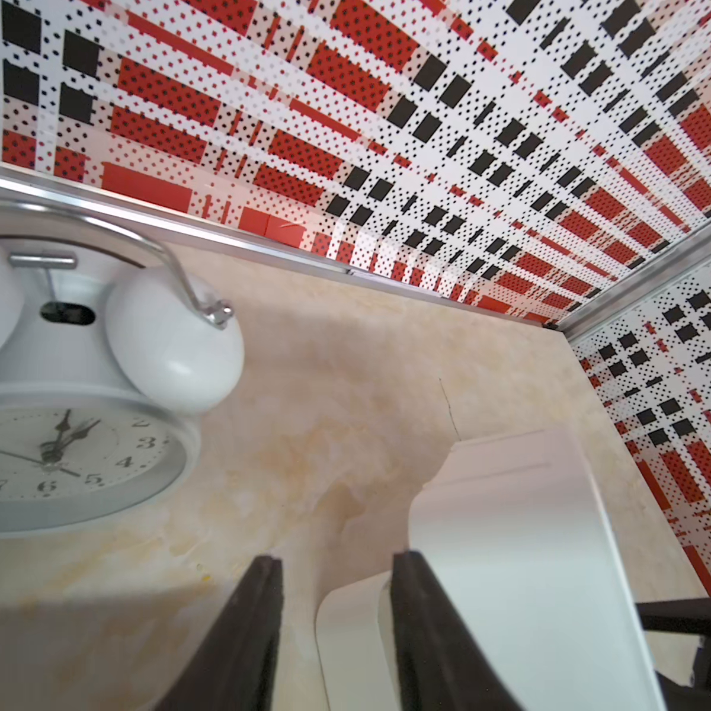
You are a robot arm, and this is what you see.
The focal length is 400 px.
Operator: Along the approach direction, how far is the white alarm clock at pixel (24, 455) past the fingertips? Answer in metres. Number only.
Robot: 0.053
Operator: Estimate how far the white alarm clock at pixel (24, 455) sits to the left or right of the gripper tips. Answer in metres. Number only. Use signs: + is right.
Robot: -0.114
